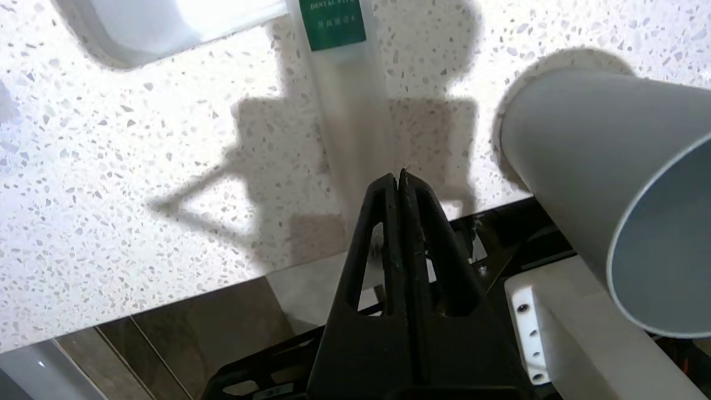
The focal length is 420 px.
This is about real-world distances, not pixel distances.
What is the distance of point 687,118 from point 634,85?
41mm

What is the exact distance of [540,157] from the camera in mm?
165

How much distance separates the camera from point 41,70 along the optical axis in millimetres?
192

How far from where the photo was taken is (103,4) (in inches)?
7.71

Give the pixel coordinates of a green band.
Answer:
(329, 13)

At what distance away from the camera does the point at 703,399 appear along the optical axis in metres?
0.231

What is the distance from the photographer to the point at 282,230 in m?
0.235

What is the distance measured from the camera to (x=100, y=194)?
0.722ft

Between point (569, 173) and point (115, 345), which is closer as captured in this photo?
point (569, 173)

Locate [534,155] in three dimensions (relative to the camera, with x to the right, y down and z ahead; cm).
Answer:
(7.5, -1.9, 17.1)

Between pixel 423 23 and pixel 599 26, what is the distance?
84mm

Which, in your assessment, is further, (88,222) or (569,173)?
(88,222)

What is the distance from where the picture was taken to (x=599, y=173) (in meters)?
0.126

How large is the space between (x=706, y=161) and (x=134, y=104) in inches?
9.79

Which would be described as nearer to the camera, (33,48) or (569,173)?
(569,173)

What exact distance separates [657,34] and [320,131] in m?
0.170

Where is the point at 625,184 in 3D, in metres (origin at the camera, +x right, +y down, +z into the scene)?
(0.076, -0.004, 0.114)

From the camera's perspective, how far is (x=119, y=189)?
219mm
